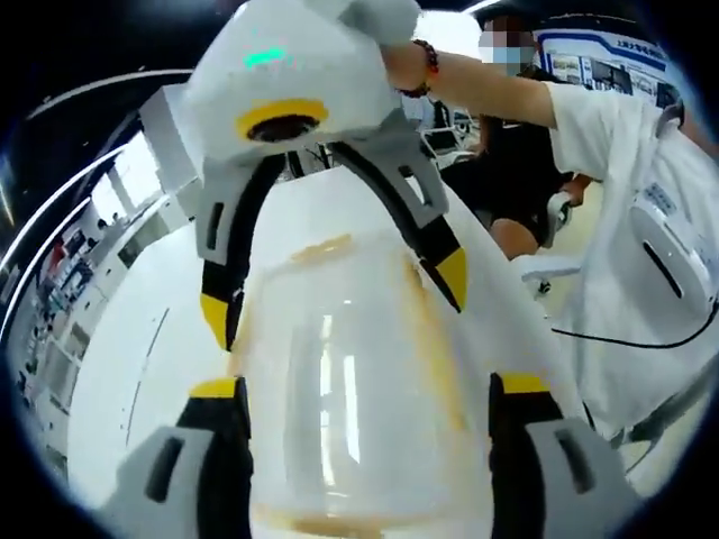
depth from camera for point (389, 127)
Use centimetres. 10.4 cm
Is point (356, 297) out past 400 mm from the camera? Nope
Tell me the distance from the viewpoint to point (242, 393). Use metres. 0.087 m
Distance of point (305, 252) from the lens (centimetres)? 35.3 cm
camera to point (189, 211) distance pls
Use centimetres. 293.8 cm
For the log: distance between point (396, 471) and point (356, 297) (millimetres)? 184 mm
